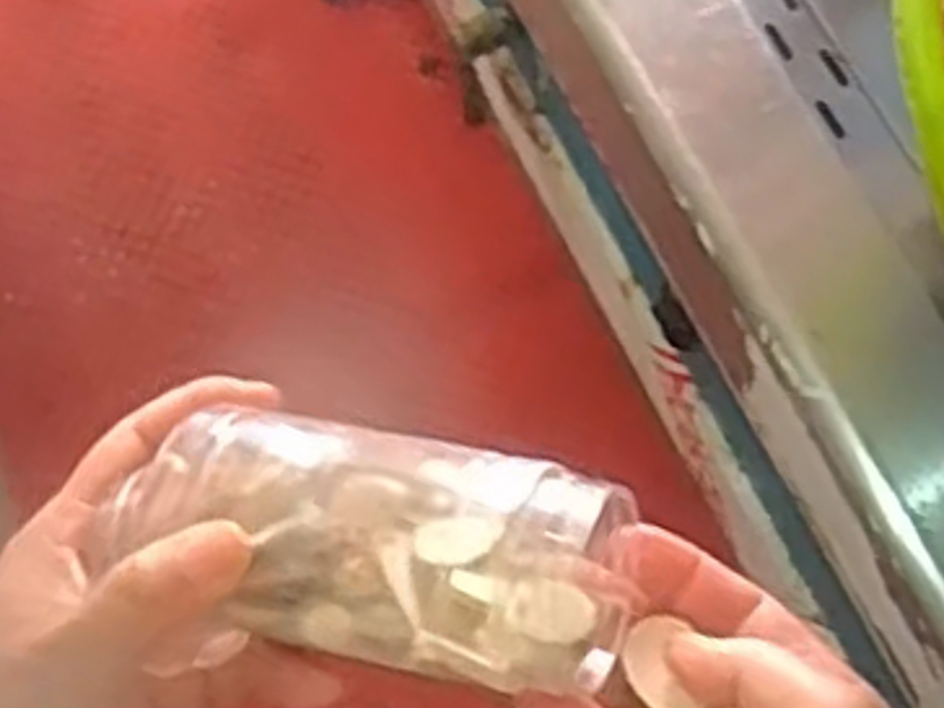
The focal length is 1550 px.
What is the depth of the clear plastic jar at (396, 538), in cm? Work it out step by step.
Endpoints: (103, 505), (631, 621)
Physical span ≈ 13.4 cm
Span in pixels = √((631 - 103)² + (621 - 505)²) = 541 px
Distance = focal length · physical span / span in pixels = 1550 · 13.4 / 541 = 38.4 cm
